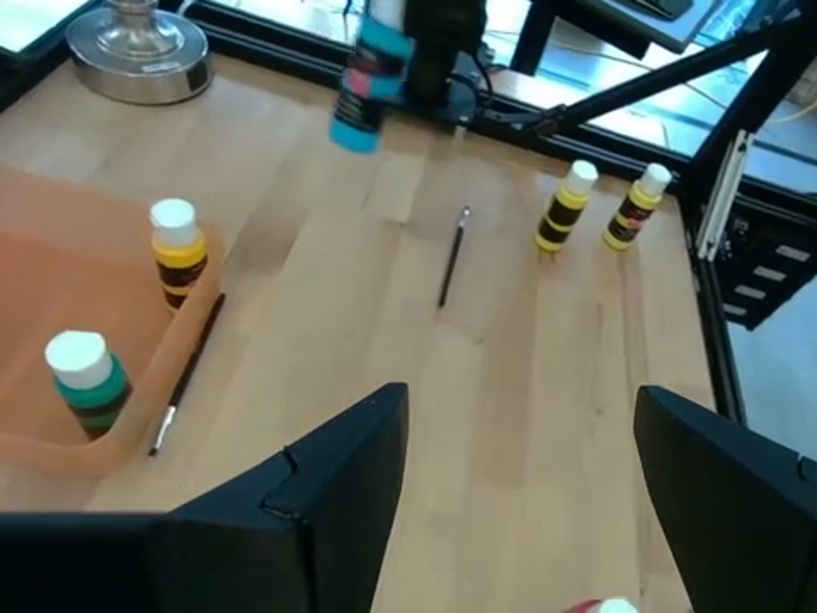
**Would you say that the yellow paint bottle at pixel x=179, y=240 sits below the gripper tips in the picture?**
No.

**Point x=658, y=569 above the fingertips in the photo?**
No.

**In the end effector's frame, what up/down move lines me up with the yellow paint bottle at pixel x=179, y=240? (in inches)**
Move 1.0 in down.

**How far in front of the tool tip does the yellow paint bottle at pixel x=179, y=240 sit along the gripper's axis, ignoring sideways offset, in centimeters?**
Roughly 26.3 cm.

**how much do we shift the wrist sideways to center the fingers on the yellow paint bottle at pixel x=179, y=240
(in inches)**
8.1 in to the left, roughly.

